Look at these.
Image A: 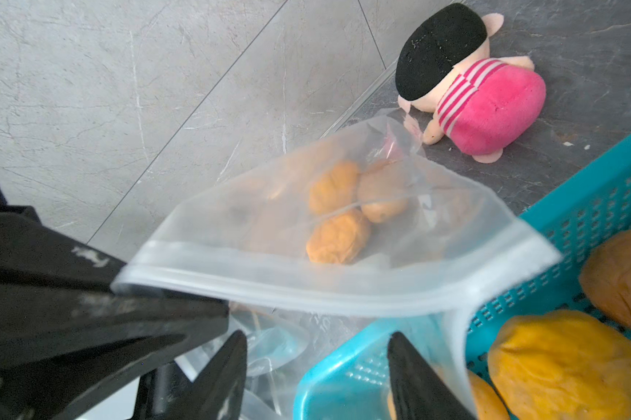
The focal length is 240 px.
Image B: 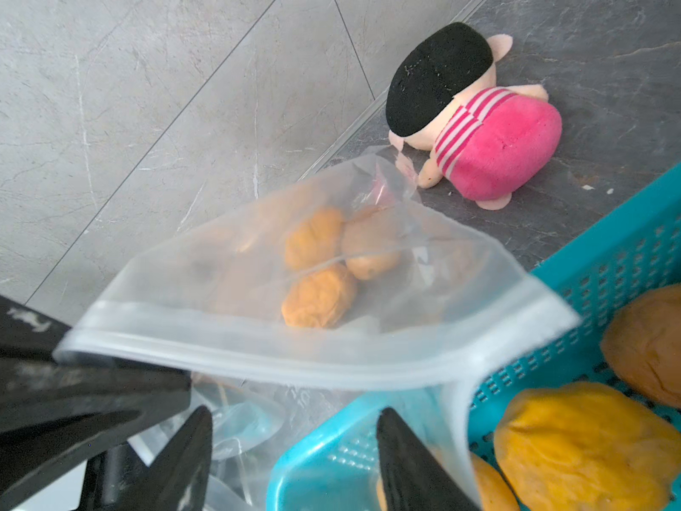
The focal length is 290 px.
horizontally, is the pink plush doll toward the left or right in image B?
Right
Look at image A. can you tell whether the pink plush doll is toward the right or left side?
Right
